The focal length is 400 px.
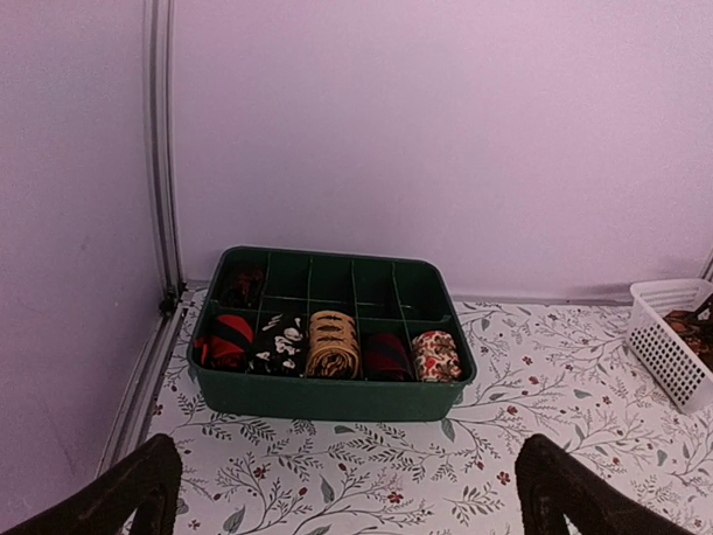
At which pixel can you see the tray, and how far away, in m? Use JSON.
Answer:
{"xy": [328, 397], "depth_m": 0.391}

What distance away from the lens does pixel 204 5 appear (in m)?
0.40

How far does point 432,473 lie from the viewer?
38.3cm

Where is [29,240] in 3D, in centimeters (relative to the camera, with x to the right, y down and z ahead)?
(-26.4, -2.1, 24.7)

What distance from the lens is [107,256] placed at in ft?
1.30

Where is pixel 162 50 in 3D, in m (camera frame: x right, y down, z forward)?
(-0.244, -0.273, 0.410)

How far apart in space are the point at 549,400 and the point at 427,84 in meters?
0.46

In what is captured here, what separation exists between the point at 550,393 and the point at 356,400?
29.2cm

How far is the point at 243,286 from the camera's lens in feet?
1.58

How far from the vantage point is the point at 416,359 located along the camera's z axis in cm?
43.3

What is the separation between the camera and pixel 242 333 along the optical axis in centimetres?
41.5

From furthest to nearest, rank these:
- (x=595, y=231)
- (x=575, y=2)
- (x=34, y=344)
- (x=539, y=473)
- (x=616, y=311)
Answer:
(x=616, y=311), (x=595, y=231), (x=575, y=2), (x=34, y=344), (x=539, y=473)

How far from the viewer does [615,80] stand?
492mm

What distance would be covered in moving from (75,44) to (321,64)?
0.30 m

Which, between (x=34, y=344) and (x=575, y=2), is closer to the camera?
(x=34, y=344)

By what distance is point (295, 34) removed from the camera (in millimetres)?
439

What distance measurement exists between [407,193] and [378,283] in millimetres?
139

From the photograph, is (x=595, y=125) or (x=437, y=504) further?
(x=595, y=125)
